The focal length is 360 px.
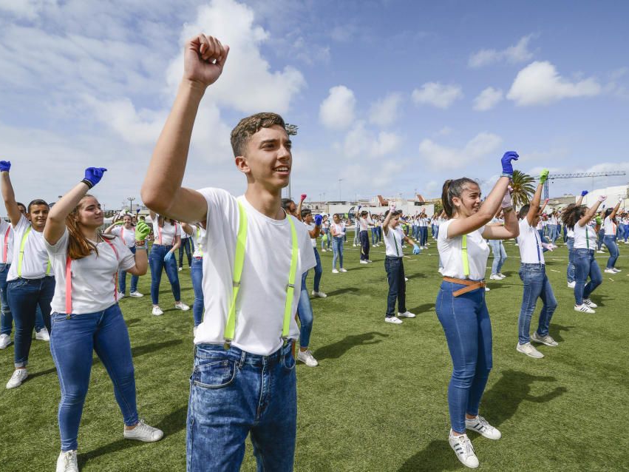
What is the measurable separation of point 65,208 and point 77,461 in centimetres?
238

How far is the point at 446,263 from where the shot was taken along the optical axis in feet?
11.7

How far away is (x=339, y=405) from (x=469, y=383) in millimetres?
1634

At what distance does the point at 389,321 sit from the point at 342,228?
7.80 meters

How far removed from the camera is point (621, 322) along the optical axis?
728cm

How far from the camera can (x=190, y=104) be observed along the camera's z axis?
1.27 m

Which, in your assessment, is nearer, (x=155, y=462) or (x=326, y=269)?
(x=155, y=462)

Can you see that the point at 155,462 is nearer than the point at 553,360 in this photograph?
Yes

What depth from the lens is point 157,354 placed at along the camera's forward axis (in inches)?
237

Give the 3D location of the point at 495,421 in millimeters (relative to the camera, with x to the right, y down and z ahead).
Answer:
(2004, 2048, 3934)

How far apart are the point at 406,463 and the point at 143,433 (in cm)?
263

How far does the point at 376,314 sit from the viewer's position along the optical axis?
827cm

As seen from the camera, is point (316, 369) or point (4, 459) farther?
point (316, 369)

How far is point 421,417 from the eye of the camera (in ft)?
13.2

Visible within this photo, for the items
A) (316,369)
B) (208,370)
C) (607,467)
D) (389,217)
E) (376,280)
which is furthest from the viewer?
(376,280)

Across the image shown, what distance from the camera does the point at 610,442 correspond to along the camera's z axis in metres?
3.53

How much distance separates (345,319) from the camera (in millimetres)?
7888

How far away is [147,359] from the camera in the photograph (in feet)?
19.1

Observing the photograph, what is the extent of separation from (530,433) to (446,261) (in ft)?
6.65

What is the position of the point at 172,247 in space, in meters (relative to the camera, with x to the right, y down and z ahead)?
(-3.22, 0.26, 8.10)

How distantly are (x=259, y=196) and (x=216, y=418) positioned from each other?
1032mm

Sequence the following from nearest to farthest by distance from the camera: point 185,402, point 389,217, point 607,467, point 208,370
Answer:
1. point 208,370
2. point 607,467
3. point 185,402
4. point 389,217

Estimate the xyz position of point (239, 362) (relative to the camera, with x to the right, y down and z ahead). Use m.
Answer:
(-0.35, 0.58, 1.64)
